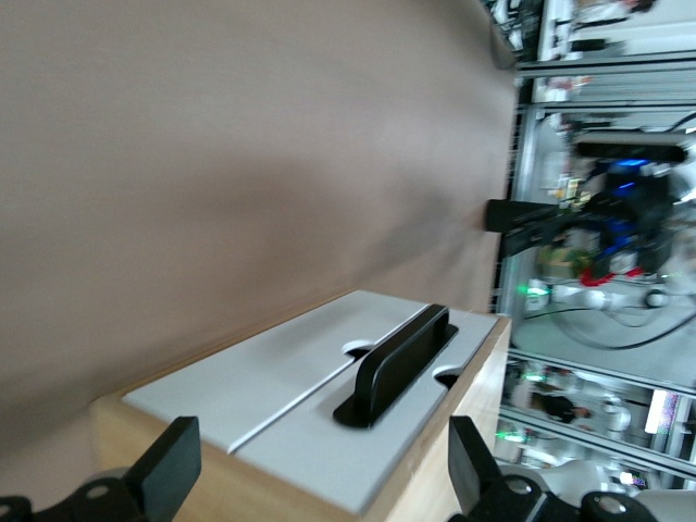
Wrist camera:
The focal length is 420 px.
> From the camera, how far is the surface at (395,203)? Roughly is fine. Tell me briefly.
Looks like 66 cm.
> Which one is closer to the lens, the surface at (12,143) or the surface at (101,376), in this image? Tell me briefly.
Should be the surface at (12,143).
> Need the closer of the surface at (436,186) and the handle at pixel (397,364) to the camera. Tell me briefly.
It looks like the handle at pixel (397,364) is nearer.
> Could you tell me how far apart the handle at pixel (397,364) and the surface at (220,248) really are? Roughly is fine. Tell me briefly.
~18 cm
> Who's closer to the camera, the surface at (220,248) or the surface at (106,417)? Tell me briefly.
Should be the surface at (106,417).
> What distance is the surface at (137,76) from the camera at? Roughly is fine. Tell me briefly.
I'd say 27 cm.
